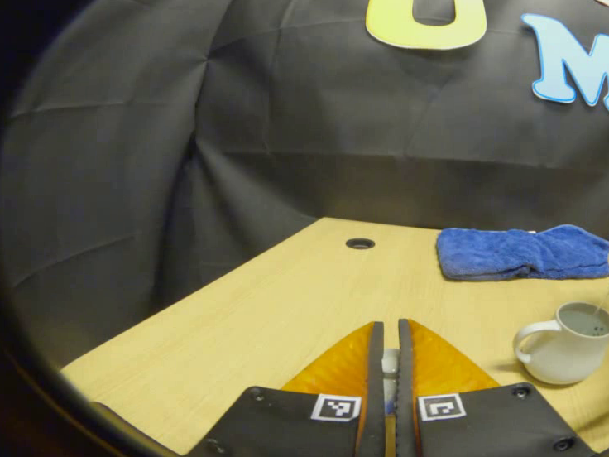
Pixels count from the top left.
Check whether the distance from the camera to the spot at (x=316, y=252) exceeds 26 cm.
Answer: yes
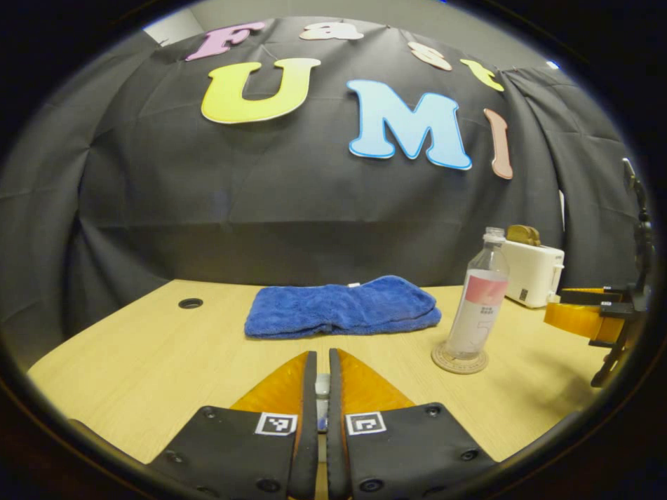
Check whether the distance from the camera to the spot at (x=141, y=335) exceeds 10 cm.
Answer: yes
